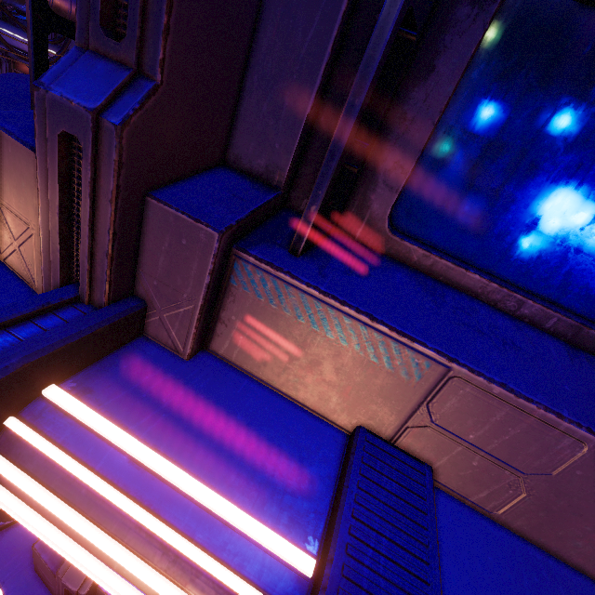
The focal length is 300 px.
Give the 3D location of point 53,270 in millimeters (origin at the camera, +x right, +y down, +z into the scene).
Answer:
(-1158, -130, 1412)

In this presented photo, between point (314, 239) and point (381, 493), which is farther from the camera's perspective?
point (314, 239)

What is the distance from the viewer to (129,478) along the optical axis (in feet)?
3.51

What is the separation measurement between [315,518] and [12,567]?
5.31m

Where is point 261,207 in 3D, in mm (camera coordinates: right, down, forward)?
(-180, -450, 1492)

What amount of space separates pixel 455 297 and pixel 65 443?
1.84 meters

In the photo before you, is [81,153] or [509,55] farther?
[509,55]

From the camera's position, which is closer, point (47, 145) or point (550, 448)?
point (47, 145)

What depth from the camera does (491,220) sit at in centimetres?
162

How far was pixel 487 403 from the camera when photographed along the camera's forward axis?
1.25 meters

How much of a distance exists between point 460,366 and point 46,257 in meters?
1.95

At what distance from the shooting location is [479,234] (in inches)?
65.6

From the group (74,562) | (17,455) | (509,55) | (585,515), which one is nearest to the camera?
(17,455)

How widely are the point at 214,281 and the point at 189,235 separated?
0.23m

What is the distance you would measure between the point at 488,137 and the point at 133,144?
5.40 feet

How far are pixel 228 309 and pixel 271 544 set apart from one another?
981mm

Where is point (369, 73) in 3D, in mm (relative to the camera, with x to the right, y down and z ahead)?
(268, -831, 1105)

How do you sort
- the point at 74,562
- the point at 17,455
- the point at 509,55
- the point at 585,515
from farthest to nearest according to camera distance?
the point at 509,55
the point at 585,515
the point at 74,562
the point at 17,455

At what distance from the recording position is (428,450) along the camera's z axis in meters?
1.43

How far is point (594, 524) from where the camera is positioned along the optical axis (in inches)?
50.6

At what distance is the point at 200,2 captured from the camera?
109 cm

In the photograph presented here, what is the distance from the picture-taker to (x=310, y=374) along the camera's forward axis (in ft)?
4.96

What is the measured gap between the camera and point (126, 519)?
1009 mm
